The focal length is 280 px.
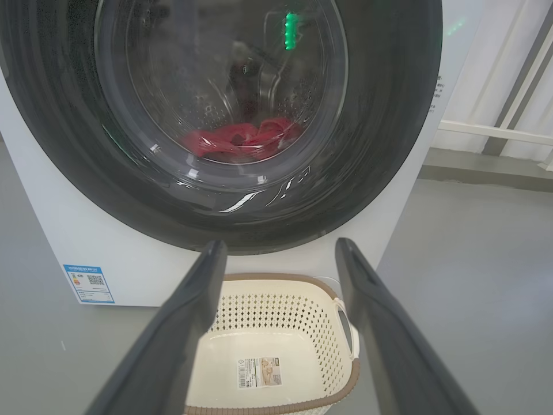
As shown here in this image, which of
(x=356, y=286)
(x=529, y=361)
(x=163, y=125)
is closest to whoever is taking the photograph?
(x=356, y=286)

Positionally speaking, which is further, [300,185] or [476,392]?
[476,392]

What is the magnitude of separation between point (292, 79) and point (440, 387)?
1.401 ft

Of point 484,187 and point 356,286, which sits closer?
point 356,286

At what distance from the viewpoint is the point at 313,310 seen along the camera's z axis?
1.786 ft

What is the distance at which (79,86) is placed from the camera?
0.334 meters

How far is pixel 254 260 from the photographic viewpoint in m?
0.510

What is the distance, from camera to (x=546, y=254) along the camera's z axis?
3.000 feet

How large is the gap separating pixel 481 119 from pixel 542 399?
126.2cm

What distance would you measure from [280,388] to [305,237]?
0.293m

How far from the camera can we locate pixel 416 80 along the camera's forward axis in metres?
0.308

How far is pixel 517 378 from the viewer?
0.547m

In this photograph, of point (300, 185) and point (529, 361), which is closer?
point (300, 185)

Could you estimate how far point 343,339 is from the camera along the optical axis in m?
0.449

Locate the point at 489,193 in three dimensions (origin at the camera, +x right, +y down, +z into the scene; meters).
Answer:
(0.989, -0.063, 1.262)

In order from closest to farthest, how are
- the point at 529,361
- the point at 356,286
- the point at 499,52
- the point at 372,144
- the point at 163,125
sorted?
the point at 356,286 < the point at 372,144 < the point at 163,125 < the point at 529,361 < the point at 499,52

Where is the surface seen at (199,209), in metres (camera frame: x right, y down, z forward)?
(-0.112, 0.004, 0.409)

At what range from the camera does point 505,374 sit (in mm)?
551

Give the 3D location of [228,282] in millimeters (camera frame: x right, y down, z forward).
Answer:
(-88, 141, 515)

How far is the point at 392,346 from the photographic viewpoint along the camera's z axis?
0.200ft

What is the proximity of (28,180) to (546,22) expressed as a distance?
1.822 m

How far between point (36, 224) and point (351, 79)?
3.011 ft

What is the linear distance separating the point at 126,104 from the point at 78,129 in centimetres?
7.2
